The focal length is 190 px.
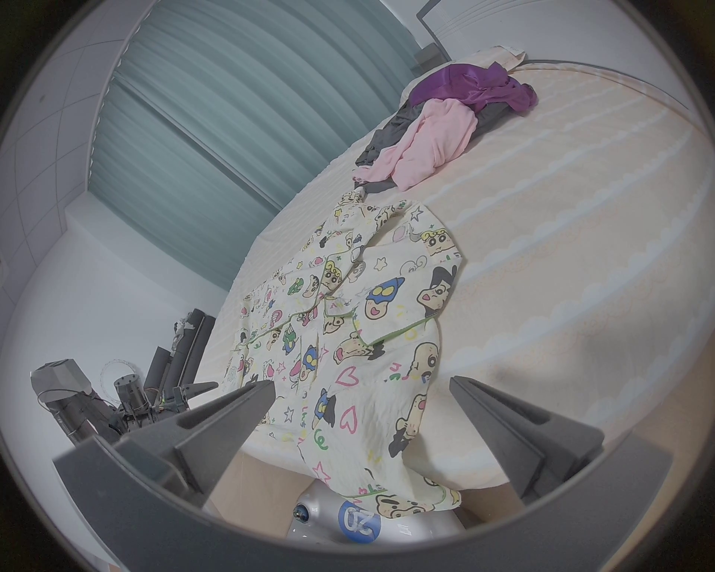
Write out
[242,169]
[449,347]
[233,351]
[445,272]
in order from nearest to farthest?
[449,347] → [445,272] → [233,351] → [242,169]

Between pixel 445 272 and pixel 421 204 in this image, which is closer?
pixel 445 272

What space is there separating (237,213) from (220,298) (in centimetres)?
131.6

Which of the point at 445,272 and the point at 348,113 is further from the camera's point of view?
the point at 348,113

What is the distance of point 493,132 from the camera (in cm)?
25.2

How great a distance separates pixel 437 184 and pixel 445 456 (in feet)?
1.137

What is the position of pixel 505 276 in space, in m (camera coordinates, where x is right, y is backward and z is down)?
(0.133, -0.148, -0.009)

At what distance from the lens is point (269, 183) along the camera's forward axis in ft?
4.820

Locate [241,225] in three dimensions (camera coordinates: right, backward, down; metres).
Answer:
(-1.167, -1.723, -0.614)

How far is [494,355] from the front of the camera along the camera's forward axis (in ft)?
0.409

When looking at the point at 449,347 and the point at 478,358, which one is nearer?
the point at 478,358

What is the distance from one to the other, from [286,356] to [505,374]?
304 mm

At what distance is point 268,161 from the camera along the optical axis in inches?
52.61

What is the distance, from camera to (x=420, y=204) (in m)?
0.260

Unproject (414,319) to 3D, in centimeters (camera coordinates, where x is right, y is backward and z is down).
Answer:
(5.2, -17.4, 3.0)

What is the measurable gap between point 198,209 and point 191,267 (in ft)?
3.065

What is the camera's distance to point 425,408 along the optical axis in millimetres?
138

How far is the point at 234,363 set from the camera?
1.427ft

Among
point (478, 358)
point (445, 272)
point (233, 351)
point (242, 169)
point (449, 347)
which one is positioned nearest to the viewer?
point (478, 358)

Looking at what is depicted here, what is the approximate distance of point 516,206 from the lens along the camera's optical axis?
168 mm

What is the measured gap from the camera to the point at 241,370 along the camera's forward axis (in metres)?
0.400

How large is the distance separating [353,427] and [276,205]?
1874 millimetres

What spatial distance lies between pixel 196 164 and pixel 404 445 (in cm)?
215.9
